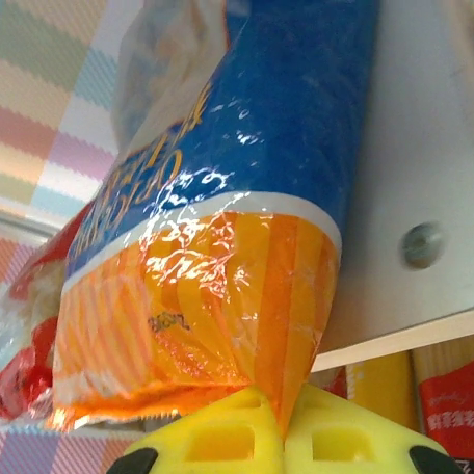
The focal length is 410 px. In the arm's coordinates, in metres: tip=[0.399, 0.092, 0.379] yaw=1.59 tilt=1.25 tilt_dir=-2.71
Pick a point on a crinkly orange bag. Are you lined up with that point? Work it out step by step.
Crinkly orange bag: pixel (205, 249)
Spot straight below the gripper: (282, 404)
Gap right in the picture ~ 0.005 m (as if seen from straight overhead; perspective puts the point's pixel left of the landing spot)
Gap up in the picture ~ 0.029 m
Picture right, in the arm's axes = (cos(yaw), sin(yaw)) = (cos(1.59), sin(1.59)) = (-0.019, 1.000)
Picture up, in the arm's axes = (-sin(yaw), cos(yaw)) = (-1.000, -0.019)
Move = gap right * picture right + gap up * picture up = 0.005 * (-0.019, 1.000) + 0.029 * (-1.000, -0.019) = (-0.029, 0.004) m
New position = tip + move = (0.399, 0.092) + (-0.029, 0.004) = (0.370, 0.096) m
Distance to move = sqrt((-0.029)**2 + 0.004**2) = 0.029 m
Lined up (within 0.02 m)? 0.029 >= 0.02, so no
